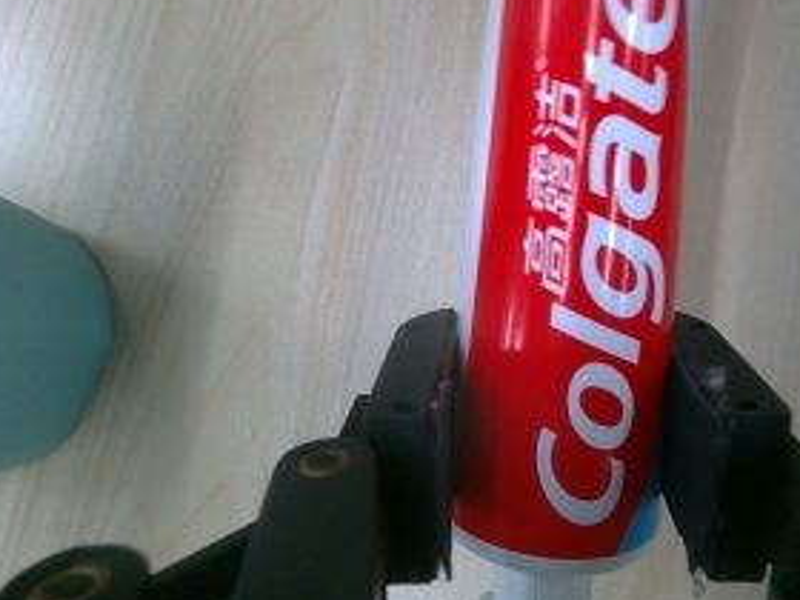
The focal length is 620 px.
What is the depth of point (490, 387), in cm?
8.7
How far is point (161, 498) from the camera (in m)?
0.16
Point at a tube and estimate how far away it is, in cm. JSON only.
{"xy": [572, 235], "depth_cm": 8.3}
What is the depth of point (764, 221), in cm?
14.8
